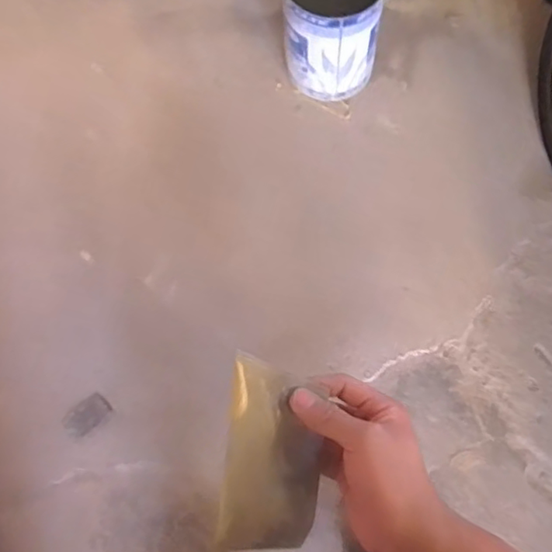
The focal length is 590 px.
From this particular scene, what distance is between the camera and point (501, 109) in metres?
1.71

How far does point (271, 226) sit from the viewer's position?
1649 millimetres

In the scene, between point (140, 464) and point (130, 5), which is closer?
point (140, 464)

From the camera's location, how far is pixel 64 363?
1647 millimetres

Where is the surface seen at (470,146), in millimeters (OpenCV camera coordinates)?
(565, -375, 1686)

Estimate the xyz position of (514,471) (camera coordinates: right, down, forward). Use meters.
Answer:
(0.609, 0.500, 1.457)

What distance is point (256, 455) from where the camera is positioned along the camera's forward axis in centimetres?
43.9

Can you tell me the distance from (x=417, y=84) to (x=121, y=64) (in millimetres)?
892

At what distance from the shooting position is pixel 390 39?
5.997 feet

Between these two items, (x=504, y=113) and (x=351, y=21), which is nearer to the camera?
(x=351, y=21)

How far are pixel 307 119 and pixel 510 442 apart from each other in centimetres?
106.7

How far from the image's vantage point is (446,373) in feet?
5.25

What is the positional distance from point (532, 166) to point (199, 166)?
37.98 inches

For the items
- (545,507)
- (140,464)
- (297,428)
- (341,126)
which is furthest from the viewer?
(341,126)

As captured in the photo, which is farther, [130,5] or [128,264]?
[130,5]

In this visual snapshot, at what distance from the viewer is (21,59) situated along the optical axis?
6.471ft

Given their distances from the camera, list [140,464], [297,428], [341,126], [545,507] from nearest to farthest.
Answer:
1. [297,428]
2. [545,507]
3. [140,464]
4. [341,126]

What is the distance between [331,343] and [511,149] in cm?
77.2

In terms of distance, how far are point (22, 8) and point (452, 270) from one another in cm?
159.0

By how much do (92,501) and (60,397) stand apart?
0.28 meters

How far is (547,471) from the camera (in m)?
1.49

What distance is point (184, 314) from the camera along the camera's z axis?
1.63 meters

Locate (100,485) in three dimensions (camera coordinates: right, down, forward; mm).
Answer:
(-445, 538, 1560)
